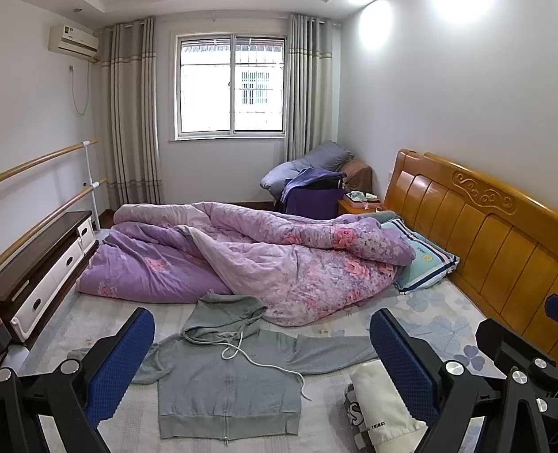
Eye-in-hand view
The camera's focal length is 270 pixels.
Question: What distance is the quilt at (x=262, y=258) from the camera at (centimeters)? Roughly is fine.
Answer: About 121 cm

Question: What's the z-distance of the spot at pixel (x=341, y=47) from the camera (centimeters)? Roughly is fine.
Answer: About 295 cm

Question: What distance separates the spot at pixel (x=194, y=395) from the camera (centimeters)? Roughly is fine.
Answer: About 68 cm

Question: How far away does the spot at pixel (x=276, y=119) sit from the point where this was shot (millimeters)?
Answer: About 3375 mm

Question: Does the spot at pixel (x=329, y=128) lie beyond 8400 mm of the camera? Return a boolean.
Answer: False

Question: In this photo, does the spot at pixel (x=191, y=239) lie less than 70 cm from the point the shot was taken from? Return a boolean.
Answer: False

